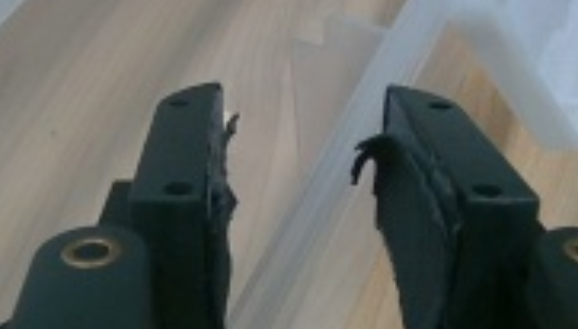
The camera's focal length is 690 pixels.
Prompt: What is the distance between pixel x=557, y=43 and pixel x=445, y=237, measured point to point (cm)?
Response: Somewhere around 9.8 cm.

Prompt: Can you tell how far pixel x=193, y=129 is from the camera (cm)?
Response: 9.7 cm or so.

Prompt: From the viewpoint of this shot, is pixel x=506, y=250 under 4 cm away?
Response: no

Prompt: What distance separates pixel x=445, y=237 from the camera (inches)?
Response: 3.2 in.

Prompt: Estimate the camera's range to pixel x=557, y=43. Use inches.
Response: Maybe 6.4 in.

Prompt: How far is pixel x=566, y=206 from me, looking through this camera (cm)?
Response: It's roughly 21.1 cm from the lens.

